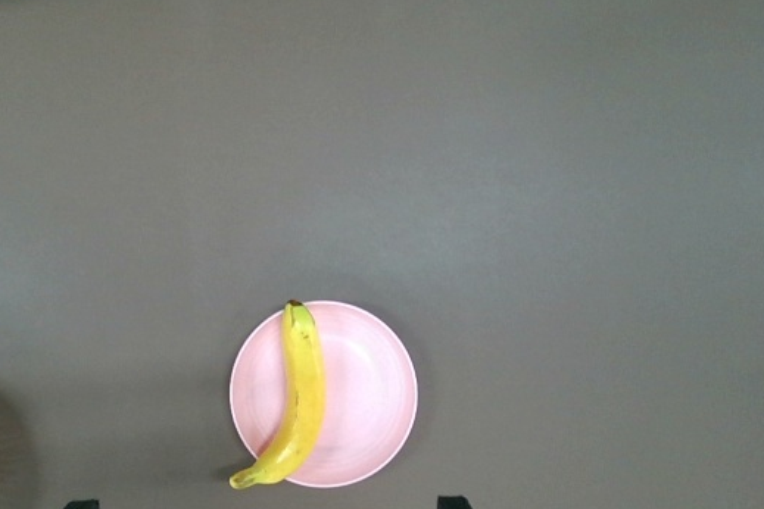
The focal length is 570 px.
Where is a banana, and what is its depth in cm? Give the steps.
Position in the image: (292, 446)
Edges: (266, 483), (316, 324)
Span in pixels = √((316 - 266)² + (483 - 324)²) = 167 px
Actual span ≈ 16.8 cm
Depth = focal length · actual span / span in pixels = 570 · 16.8 / 167 = 57.3 cm
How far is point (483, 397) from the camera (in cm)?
61.2
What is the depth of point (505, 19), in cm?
60.0
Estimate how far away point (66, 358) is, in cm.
63.2
